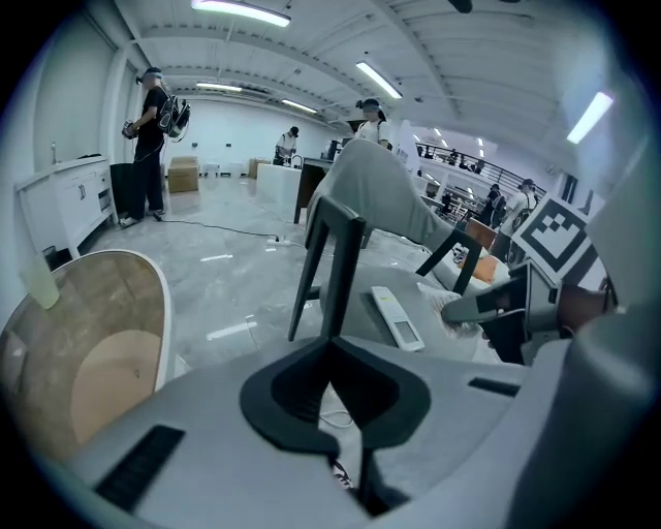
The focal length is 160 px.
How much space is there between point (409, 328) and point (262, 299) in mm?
756

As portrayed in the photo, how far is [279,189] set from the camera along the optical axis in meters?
2.46

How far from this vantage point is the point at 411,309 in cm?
33.2

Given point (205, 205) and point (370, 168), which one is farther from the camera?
point (205, 205)

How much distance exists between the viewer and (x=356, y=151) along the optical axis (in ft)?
1.24

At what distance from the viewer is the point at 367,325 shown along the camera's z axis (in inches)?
10.75

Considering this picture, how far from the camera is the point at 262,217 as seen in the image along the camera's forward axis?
1807 millimetres

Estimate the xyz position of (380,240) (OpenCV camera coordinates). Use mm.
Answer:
(706, -308, 2053)

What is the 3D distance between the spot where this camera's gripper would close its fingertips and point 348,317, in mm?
184

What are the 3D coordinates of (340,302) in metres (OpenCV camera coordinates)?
(0.015, 0.048, 0.190)

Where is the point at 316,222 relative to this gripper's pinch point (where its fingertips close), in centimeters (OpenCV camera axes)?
(-2.8, -12.0, 14.6)

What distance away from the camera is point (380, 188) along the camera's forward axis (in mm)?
466

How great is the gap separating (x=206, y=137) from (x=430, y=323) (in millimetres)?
6531

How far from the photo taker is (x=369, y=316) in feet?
0.96

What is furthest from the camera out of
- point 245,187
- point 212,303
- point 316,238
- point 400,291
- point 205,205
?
point 245,187

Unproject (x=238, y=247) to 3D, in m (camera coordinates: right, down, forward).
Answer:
(-0.728, -0.125, 1.164)

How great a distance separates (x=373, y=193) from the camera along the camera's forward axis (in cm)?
46.6

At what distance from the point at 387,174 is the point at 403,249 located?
173.6 cm

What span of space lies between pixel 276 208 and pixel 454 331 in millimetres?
2444

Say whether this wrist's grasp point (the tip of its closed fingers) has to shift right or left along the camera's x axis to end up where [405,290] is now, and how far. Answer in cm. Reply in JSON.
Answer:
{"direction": "right", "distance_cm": 20.1}

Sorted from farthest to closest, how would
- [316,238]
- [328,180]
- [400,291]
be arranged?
[400,291], [328,180], [316,238]

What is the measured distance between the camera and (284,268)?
1092 mm

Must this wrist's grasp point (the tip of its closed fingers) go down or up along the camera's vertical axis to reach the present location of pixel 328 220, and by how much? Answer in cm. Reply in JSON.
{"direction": "up", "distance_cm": 11.2}

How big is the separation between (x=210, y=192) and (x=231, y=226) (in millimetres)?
1828

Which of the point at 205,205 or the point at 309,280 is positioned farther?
the point at 205,205

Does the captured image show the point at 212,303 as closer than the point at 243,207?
Yes

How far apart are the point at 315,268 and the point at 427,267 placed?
1.465 ft
